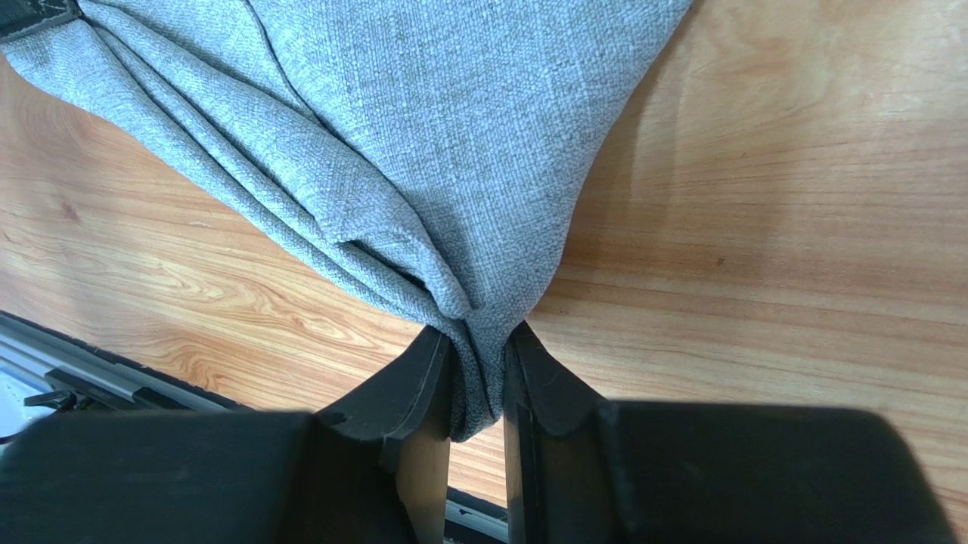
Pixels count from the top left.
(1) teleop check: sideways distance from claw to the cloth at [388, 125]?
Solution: 2.4 centimeters to the left
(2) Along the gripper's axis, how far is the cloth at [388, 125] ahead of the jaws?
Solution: ~3.2 centimeters
